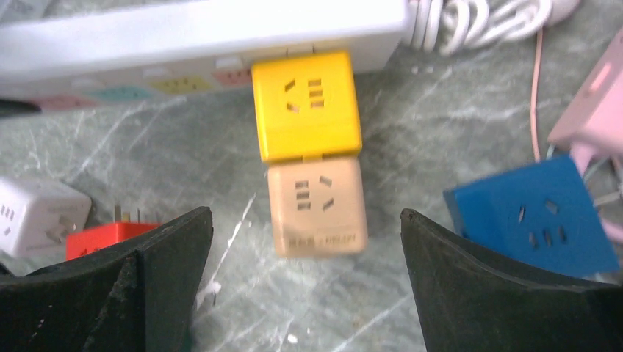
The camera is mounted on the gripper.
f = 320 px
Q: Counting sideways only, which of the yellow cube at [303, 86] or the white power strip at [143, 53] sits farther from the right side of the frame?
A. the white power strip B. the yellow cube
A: A
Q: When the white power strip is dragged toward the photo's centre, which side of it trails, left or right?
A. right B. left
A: B
